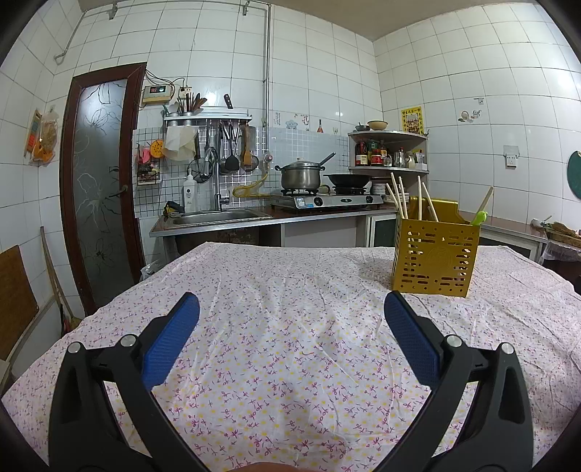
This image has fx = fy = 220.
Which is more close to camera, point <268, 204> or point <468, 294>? Point <468, 294>, by the look of it.
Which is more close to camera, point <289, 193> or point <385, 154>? Point <289, 193>, by the look of it.
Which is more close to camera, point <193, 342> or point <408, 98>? Point <193, 342>, by the look of it.
